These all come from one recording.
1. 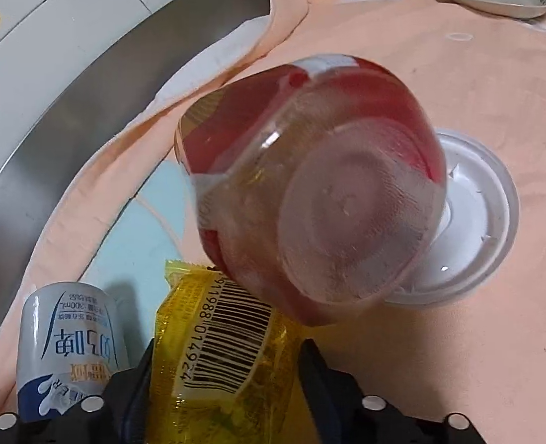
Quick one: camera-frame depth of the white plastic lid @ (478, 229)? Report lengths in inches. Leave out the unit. 4.6
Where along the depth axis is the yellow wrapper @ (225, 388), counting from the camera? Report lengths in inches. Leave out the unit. 3.1
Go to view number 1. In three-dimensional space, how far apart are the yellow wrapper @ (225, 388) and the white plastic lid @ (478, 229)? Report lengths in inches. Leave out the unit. 4.9
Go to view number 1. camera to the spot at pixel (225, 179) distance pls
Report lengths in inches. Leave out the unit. 2.2
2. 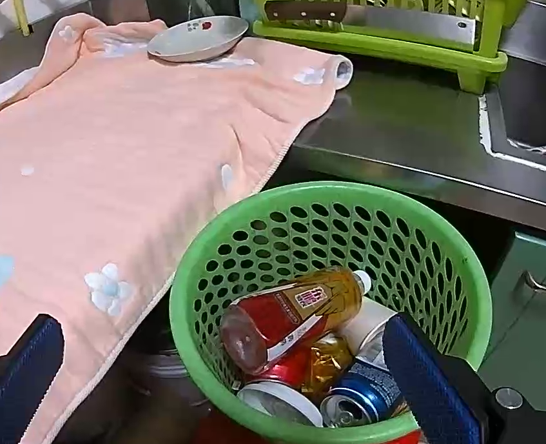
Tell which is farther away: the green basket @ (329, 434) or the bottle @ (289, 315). bottle
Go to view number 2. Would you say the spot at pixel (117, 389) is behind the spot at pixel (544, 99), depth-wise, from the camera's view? Yes
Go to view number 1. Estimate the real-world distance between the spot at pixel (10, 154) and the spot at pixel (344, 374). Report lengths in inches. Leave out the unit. 14.1
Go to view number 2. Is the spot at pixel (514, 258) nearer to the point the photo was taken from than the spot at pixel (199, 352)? No
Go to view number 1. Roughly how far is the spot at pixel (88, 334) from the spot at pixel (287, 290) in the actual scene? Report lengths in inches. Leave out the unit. 4.3
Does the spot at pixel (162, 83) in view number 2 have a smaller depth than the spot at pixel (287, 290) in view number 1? No
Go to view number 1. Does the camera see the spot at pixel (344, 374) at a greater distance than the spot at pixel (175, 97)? No
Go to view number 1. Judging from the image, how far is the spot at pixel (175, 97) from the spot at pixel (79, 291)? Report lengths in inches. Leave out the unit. 8.7
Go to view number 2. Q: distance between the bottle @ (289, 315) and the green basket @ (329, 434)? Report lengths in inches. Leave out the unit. 5.2
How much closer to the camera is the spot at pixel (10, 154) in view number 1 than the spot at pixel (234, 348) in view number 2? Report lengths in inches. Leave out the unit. 4.8
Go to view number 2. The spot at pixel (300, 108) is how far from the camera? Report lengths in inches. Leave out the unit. 17.8
